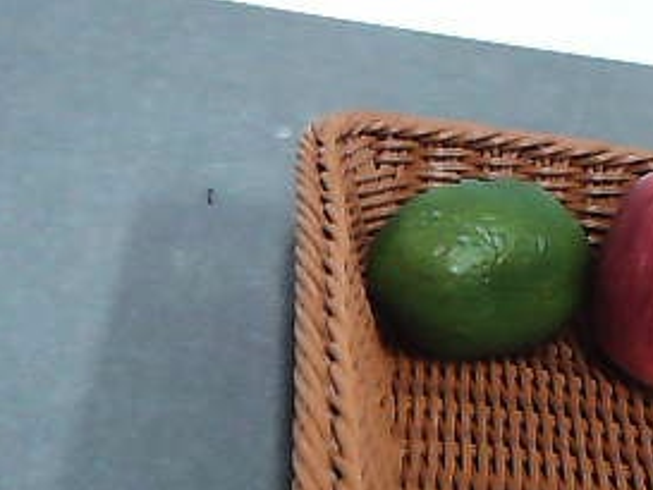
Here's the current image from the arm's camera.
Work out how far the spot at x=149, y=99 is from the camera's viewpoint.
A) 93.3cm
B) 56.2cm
B
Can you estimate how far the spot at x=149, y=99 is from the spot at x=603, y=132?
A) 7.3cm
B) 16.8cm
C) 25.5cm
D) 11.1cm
C
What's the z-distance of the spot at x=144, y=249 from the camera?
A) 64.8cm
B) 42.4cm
B
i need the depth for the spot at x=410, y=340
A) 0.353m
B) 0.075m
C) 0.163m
A
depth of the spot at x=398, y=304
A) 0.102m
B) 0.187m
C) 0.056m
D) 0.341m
D
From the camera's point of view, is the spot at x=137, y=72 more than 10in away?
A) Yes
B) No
A
